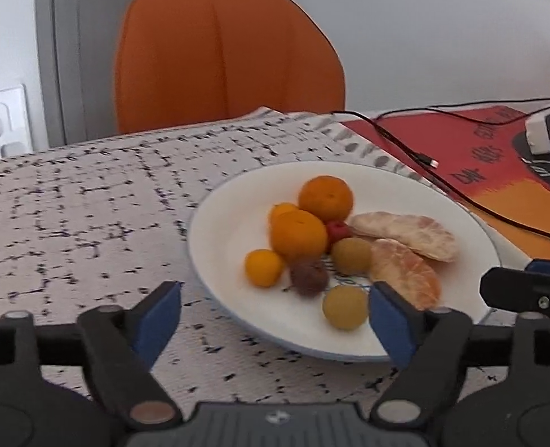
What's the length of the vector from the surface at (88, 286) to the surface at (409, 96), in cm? Around 99.6 cm
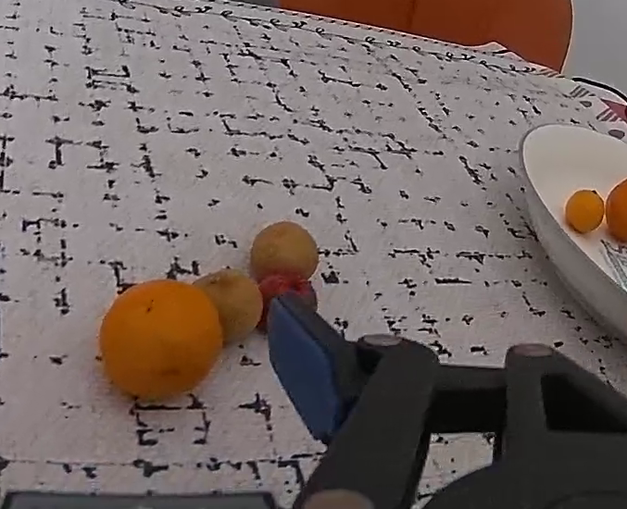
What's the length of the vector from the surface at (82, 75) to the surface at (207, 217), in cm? Around 13.0 cm
